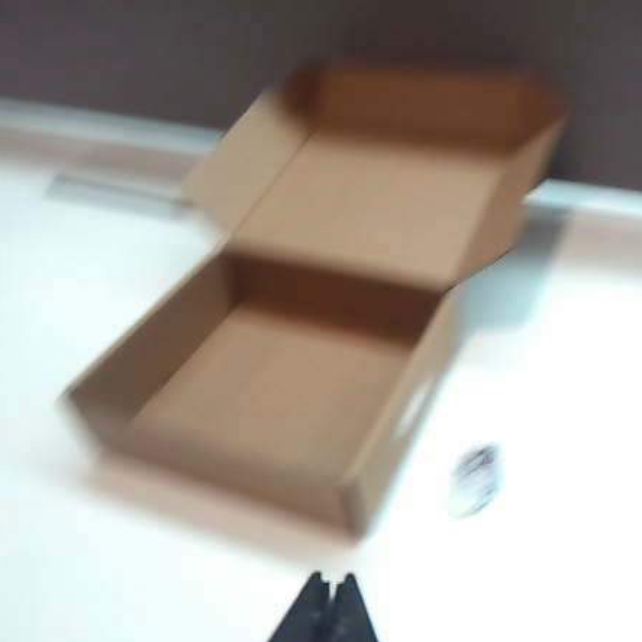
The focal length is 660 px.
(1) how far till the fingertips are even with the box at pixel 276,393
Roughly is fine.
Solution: 33 centimeters
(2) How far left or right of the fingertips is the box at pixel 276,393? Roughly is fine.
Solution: left 9 centimeters
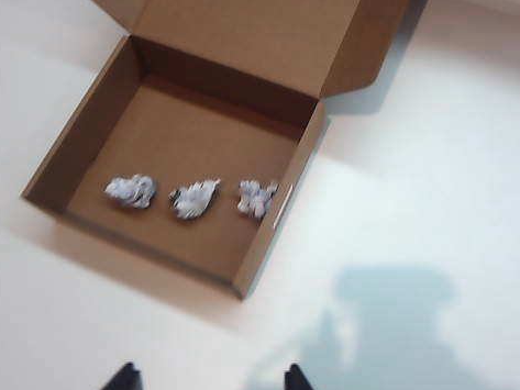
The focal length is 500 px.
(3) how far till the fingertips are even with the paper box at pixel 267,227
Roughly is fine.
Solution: 26 centimeters
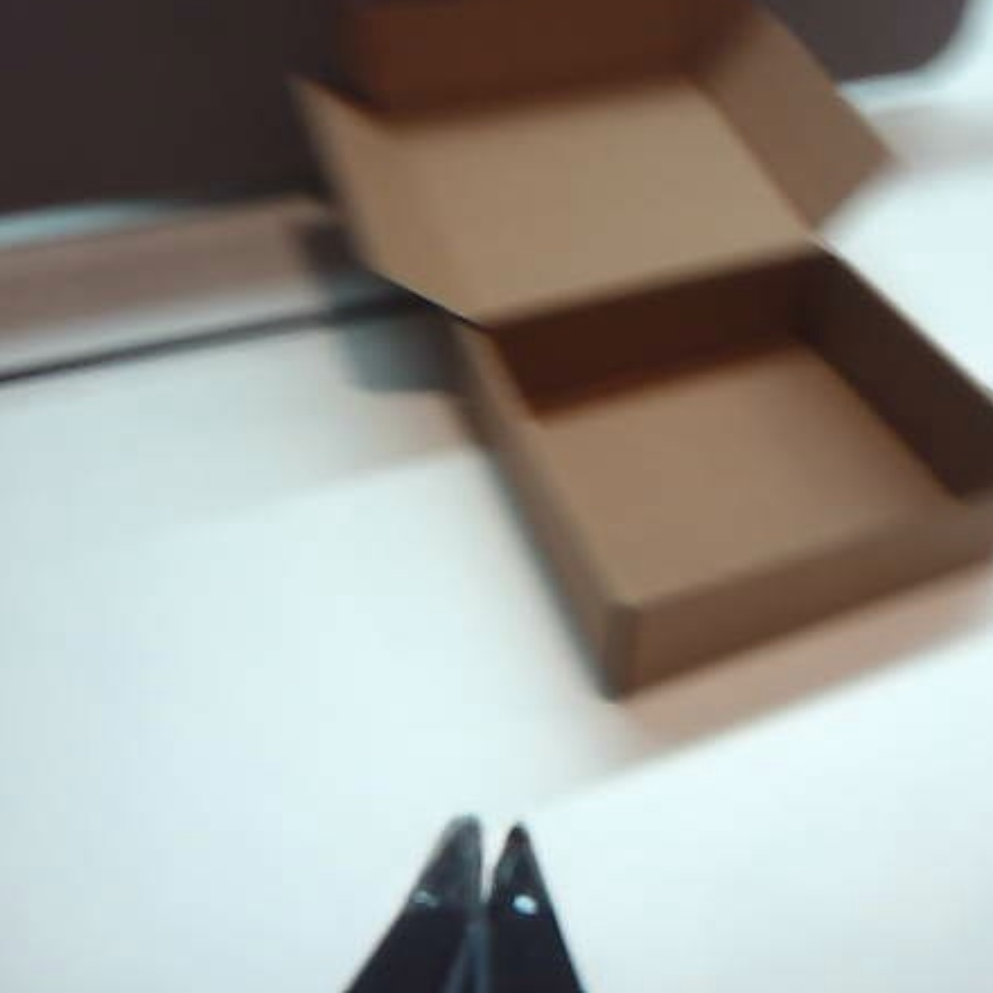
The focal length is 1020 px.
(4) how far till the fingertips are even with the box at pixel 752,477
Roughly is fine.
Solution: 37 centimeters
